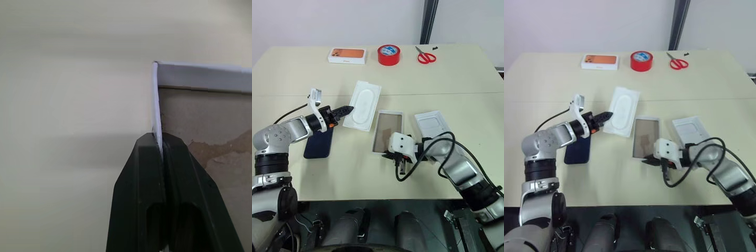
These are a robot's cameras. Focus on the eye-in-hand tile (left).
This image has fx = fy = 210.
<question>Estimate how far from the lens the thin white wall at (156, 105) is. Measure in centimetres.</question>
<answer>Around 8.9 cm.</answer>
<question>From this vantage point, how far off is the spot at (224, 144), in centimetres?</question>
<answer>Around 10.3 cm.</answer>
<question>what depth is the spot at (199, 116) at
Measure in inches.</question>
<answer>Around 4.2 in.</answer>
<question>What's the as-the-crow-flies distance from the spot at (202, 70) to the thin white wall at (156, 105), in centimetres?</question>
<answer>Around 3.7 cm.</answer>
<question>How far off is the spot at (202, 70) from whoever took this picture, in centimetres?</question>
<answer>Around 10.5 cm.</answer>
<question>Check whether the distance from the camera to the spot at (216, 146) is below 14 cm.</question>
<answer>Yes.</answer>
